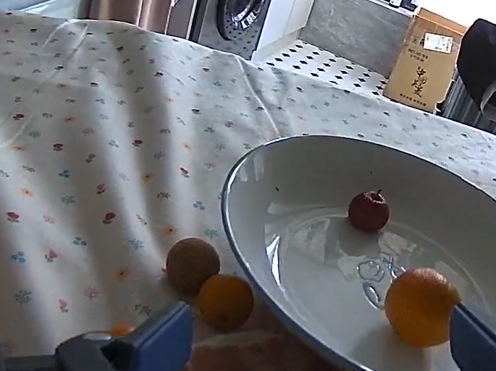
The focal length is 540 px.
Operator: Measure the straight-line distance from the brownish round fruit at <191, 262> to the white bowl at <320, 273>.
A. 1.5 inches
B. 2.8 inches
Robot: B
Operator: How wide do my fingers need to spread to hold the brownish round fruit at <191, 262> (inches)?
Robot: 1.1 inches.
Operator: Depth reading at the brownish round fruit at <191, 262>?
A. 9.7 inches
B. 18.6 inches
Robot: A
